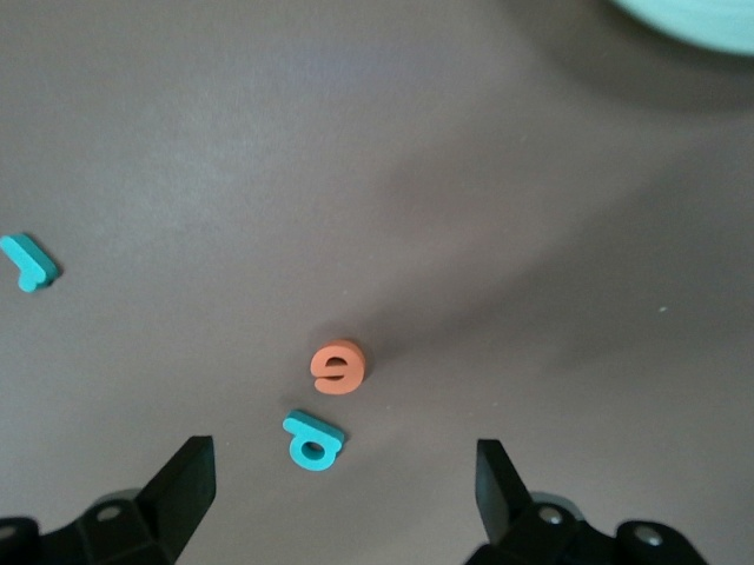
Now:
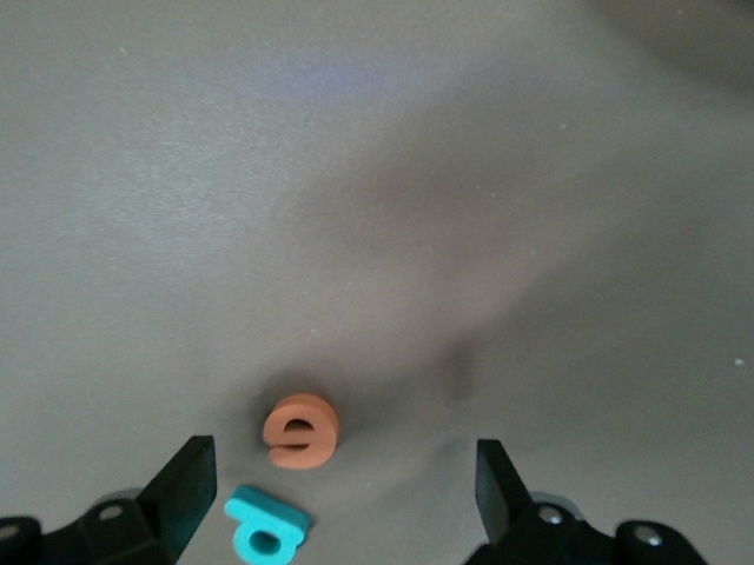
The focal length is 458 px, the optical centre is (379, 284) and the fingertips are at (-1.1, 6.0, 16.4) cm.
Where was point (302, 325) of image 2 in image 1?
[337, 288]
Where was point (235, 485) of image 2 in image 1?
[289, 409]
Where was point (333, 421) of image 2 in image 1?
[361, 359]
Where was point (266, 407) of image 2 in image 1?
[313, 349]
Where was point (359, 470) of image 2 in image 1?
[382, 395]
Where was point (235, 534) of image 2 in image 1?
[291, 444]
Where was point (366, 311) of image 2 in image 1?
[384, 276]
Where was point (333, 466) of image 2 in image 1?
[362, 392]
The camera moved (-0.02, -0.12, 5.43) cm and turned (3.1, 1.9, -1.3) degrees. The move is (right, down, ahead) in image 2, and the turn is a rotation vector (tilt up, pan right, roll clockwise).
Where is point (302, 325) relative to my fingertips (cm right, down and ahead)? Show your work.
Match in image 1: (337, 288)
Lens distortion: small
Without the rotation = (337, 288) rotated by (-3.1, -1.9, 1.3) degrees = (321, 312)
Disparity in x = 321 − 302 = 19 px
Pixels from centre = 321 − 379 = -58 px
Depth = (focal length × move right − pixels from centre × move ahead) / disparity = (458 × (-0.02) − (-58) × 5.43) / 19 = (-9.16 − (-314.94)) / 19 = 305.78 / 19 = 16.1 cm
Right of the camera = (x − centre x) × depth / focal length = (302 − 379) × 16.1 / 458 = -2.7 cm
Down from the camera = (y − centre y) × depth / focal length = (325 − 284) × 16.1 / 458 = 1.4 cm
From the fingertips = (right, down, depth) − fingertips = (-2.7, 1.4, 16.1) − (-1.1, 6.0, 16.4) = (-1.6, -4.6, -0.3) cm
Is that point where the fingertips would close? no
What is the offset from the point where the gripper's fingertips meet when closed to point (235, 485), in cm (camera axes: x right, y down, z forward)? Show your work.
Match in image 1: (289, 409)
Lens distortion: small
Without the rotation = (289, 409) rotated by (-3.1, -1.9, 1.3) degrees = (268, 435)
Disparity in y = 435 − 485 = -50 px
Pixels from centre = 435 − 284 = 151 px
Depth = (focal length × move down − pixels from centre × move ahead) / disparity = (458 × (-0.12) − 151 × 5.43) / (-50) = (-54.96 − 819.93) / (-50) = -874.89 / (-50) = 17.5 cm
Right of the camera ≈ -5.6 cm
Down from the camera ≈ 7.8 cm
From the fingertips = (right, down, depth) − fingertips = (-5.6, 7.8, 17.5) − (-1.1, 6.0, 16.4) = (-4.5, 1.8, 1.1) cm
Is that point where the fingertips would close? no
